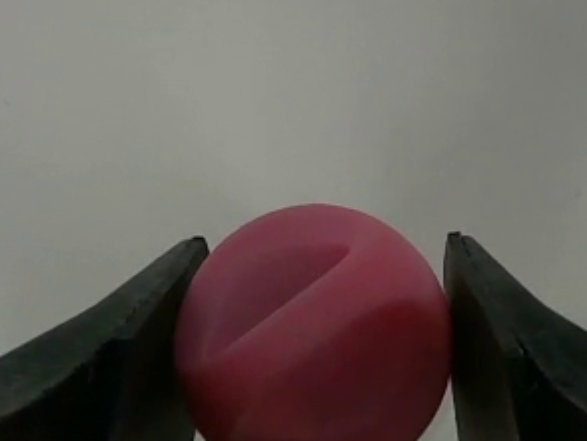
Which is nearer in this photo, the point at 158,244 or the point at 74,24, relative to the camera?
the point at 158,244

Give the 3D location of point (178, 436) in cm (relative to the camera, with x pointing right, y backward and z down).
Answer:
(-1.7, -12.0, 3.1)

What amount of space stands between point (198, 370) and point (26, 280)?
17.3 cm

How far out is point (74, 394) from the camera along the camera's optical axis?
0.270ft

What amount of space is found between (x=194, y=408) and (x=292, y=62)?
164mm

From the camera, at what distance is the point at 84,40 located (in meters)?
0.282

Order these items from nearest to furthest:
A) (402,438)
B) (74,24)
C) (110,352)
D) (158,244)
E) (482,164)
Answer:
1. (110,352)
2. (402,438)
3. (482,164)
4. (158,244)
5. (74,24)

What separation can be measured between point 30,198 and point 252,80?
8.6 cm

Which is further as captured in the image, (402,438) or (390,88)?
(390,88)

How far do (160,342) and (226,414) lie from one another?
0.044 feet

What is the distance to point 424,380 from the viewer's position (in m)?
0.114

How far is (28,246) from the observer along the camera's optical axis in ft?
0.889

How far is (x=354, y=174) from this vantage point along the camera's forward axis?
245 millimetres

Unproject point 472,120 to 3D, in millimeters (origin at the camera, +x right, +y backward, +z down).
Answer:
(55, -238, -31)

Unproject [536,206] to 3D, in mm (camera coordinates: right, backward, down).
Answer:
(71, -228, -4)

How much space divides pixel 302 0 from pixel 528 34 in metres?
0.076

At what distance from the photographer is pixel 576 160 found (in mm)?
227

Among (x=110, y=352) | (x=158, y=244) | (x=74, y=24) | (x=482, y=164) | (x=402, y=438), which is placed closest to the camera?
(x=110, y=352)

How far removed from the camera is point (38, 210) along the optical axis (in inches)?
10.74

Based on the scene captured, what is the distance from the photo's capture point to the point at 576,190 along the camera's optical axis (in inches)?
8.88

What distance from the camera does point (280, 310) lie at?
11.2 centimetres

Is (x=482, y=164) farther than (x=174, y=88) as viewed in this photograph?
No
